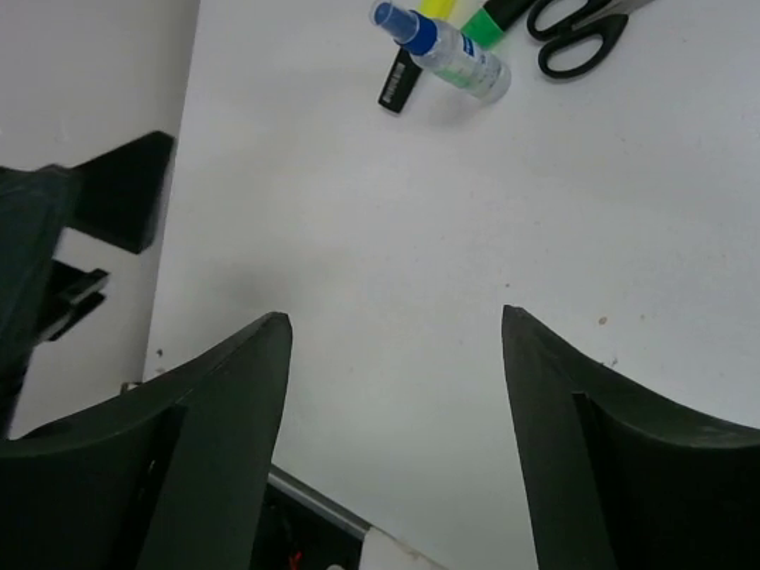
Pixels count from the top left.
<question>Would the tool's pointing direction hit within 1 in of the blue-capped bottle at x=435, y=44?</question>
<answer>Nope</answer>
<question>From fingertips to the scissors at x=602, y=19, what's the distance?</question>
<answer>That's about 29.7 cm.</answer>
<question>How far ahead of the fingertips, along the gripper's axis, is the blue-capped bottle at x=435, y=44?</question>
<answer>Looks like 22.9 cm.</answer>
